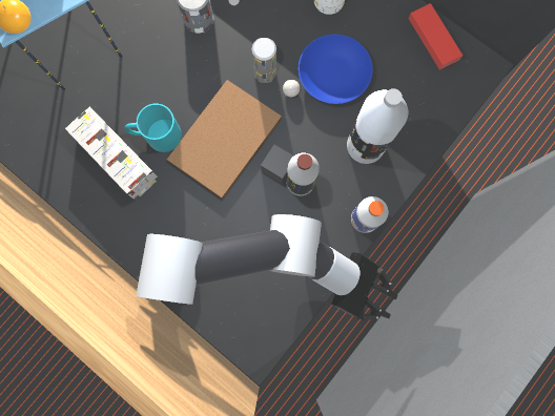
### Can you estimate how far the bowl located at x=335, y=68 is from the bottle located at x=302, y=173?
Roughly 1.1 feet.

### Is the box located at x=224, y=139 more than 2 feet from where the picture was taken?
Yep

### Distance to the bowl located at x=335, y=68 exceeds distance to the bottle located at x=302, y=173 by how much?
The bowl located at x=335, y=68 sits 0.7 feet further back.

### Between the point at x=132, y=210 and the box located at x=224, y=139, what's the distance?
It's about 0.9 feet.

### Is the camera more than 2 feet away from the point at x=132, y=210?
Yep

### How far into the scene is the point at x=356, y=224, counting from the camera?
4.0 feet.

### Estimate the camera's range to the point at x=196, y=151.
The camera is 4.2 feet from the point at x=196, y=151.

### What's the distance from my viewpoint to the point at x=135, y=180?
Estimated at 4.0 feet.

